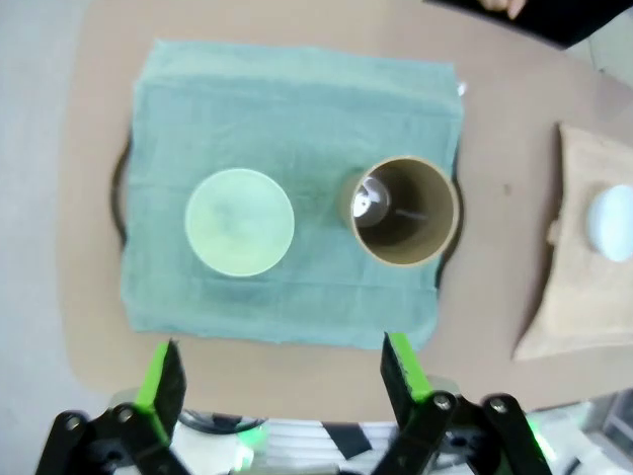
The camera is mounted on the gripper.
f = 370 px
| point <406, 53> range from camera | 41.8 cm. |
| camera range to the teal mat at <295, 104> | 40.4 cm. |
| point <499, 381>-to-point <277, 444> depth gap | 14.5 cm. |
